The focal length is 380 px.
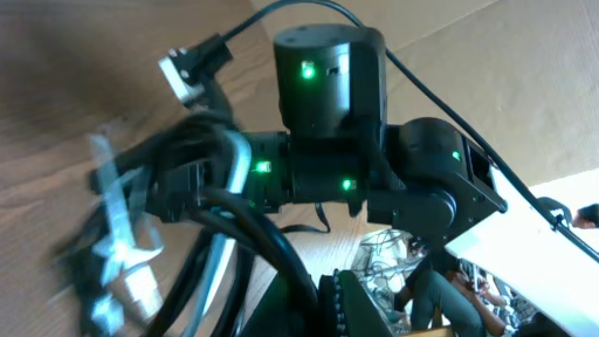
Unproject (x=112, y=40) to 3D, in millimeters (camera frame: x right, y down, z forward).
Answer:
(-253, -174, 521)

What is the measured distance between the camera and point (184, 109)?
1.944 ft

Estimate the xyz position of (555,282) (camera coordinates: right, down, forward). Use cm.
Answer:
(18.5, 8.3, 26.7)

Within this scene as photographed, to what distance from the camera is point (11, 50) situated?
0.406m

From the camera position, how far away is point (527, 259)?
0.259m

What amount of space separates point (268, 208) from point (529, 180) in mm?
768

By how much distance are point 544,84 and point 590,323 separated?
611 millimetres

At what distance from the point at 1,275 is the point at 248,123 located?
0.453 metres

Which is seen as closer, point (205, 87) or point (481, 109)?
point (205, 87)

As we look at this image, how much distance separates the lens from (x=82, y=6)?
0.497m

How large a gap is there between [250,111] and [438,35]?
42.0 centimetres

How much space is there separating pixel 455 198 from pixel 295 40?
0.470 ft

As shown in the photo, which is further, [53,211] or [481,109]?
[481,109]

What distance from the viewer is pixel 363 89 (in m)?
0.229

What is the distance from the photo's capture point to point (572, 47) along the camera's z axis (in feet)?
2.274

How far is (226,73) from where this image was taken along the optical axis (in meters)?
0.715

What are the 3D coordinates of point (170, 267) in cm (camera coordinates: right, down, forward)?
(-16.1, 12.3, 48.6)

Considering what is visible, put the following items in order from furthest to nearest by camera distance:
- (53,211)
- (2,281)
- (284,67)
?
(53,211) > (2,281) > (284,67)

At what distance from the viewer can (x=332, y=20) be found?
0.836 meters

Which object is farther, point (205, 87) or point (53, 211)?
point (53, 211)

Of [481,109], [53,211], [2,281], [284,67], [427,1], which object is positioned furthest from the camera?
[481,109]

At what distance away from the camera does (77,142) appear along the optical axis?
0.436 meters

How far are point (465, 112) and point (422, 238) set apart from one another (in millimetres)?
655
